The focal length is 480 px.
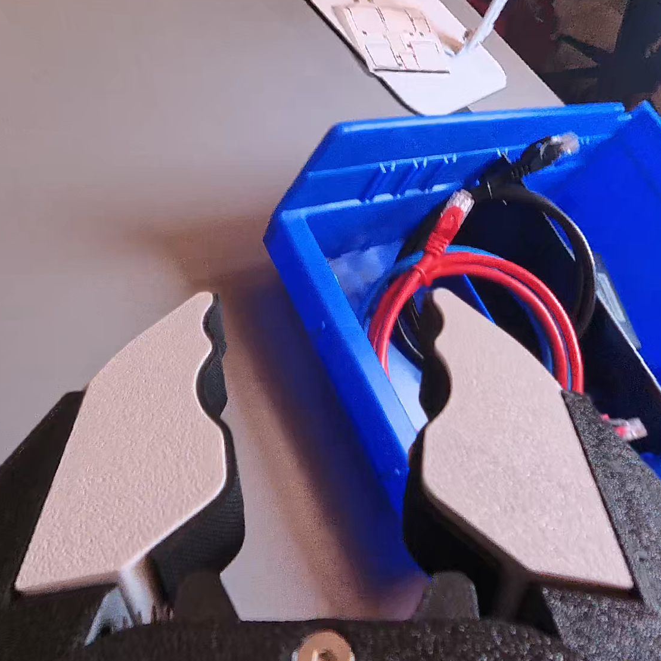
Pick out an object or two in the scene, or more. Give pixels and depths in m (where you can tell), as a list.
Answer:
- grey table (1,126): 0.258 m
- dark flat box (620,342): 0.266 m
- coiled red ethernet cord (484,268)
- black cord (564,224)

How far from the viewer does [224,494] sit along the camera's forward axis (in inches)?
2.83

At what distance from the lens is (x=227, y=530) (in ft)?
0.24

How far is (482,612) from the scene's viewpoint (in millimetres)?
69

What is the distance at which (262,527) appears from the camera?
0.23 metres

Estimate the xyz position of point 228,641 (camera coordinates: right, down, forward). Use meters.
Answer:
(-0.011, 0.033, 0.051)

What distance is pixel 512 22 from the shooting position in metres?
1.69

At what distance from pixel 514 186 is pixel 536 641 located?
0.27m

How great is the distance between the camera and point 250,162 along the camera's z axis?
317 millimetres

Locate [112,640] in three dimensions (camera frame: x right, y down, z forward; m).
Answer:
(-0.024, 0.033, 0.051)

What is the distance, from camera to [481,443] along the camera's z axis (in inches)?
3.17

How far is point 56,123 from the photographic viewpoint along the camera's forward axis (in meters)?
0.27
